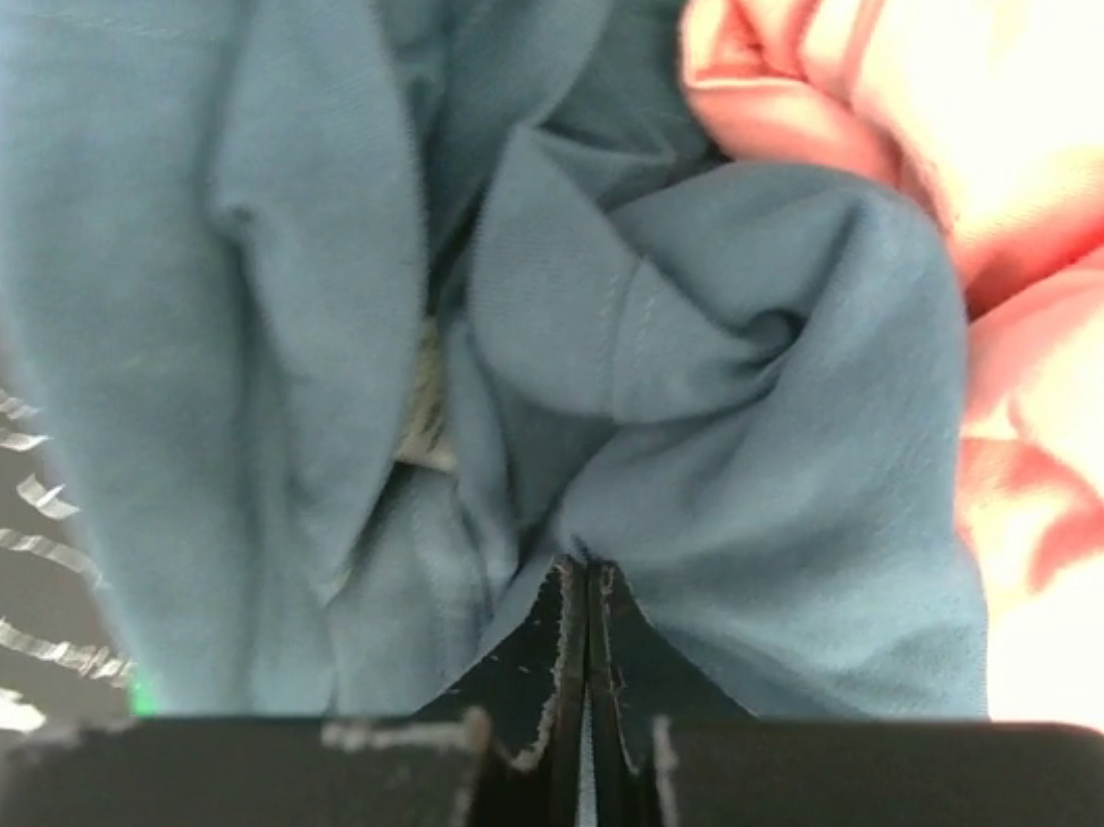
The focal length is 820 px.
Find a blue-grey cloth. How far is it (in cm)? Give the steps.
Pixel: (246, 167)
Opposite edges: (7, 340), (963, 340)
Apparent span = 963 − 7 = 956 px
Actual span ≈ 13.5 cm
Distance from the camera = focal length × actual span ÷ apparent span = 820 × 13.5 ÷ 956 = 11.6 cm
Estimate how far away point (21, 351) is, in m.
0.115
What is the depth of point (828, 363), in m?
0.116
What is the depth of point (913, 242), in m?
0.112
